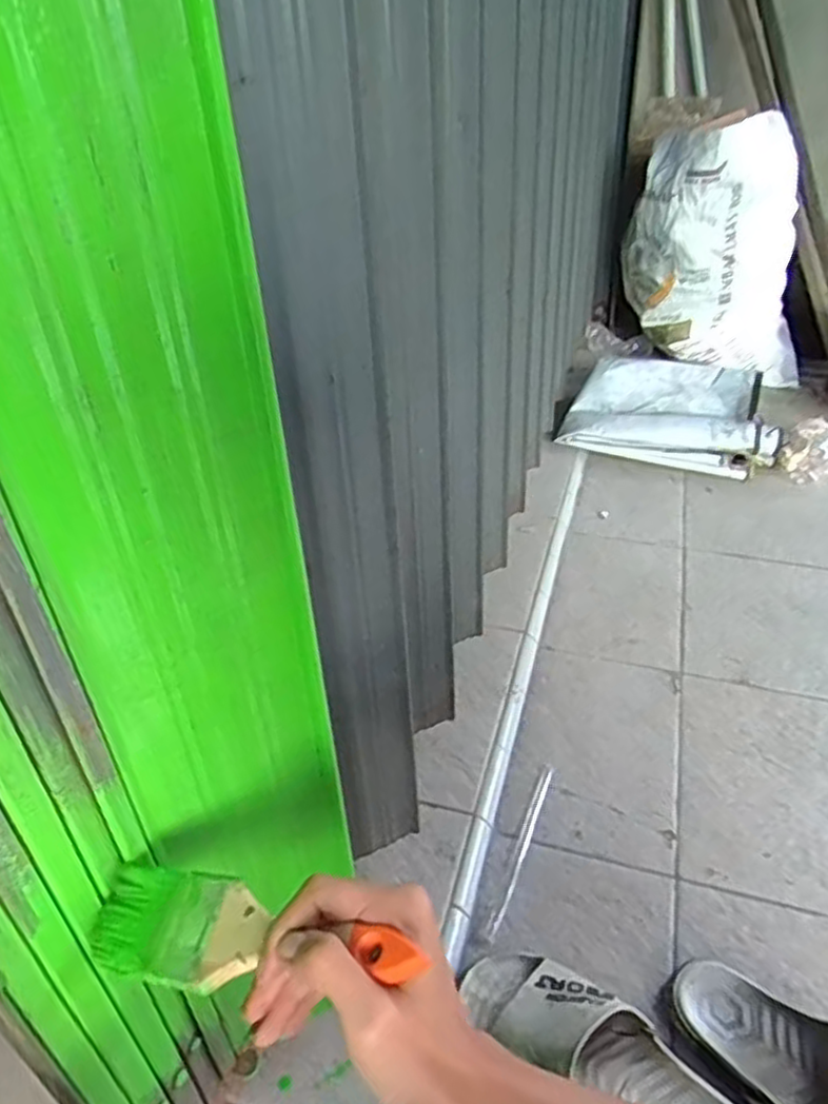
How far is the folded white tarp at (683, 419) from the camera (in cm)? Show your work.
Edges: (570, 406), (782, 439)
Actual span ≈ 42.2 cm
Apparent span = √((782 - 570)² + (439 - 406)²) = 215 px
Focal length ≈ 750 px
Depth = focal length · actual span / apparent span = 750 · 42.2 / 215 = 147.2 cm
